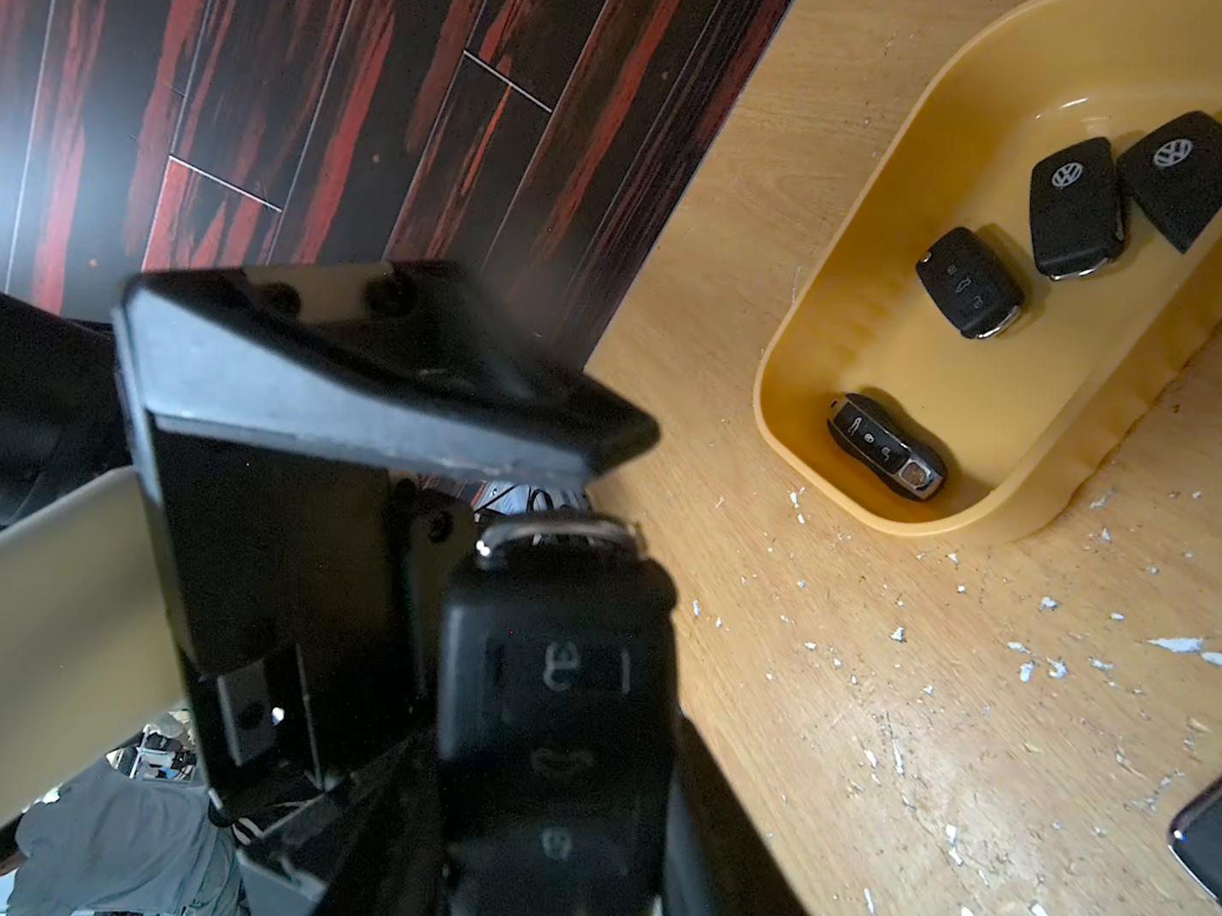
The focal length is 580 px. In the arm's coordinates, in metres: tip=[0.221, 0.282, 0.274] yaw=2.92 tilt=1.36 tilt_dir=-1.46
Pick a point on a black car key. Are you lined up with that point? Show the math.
Black car key: at (555, 682)
Spot straight below the gripper: (1175, 870)
Error right in the image ≈ 0.024 m (measured parallel to the ground, though from here the point appears left of the landing spot)
Error up in the image ≈ 0.001 m
Image right, in the arm's axes = (cos(yaw), sin(yaw)) = (cos(2.92), sin(2.92)) = (-0.976, 0.220)
Image up, in the arm's axes = (-sin(yaw), cos(yaw)) = (-0.220, -0.976)
Move = error right × image right + error up × image up = 0.024 × (-0.976, 0.220) + 0.001 × (-0.220, -0.976) = (-0.024, 0.004) m
New position = tip + move = (0.221, 0.282) + (-0.024, 0.004) = (0.197, 0.286) m
Length of the move = √((-0.024)² + 0.004²) = 0.024 m
Lined up (within 0.02 m)? 0.024 ≥ 0.02, so no
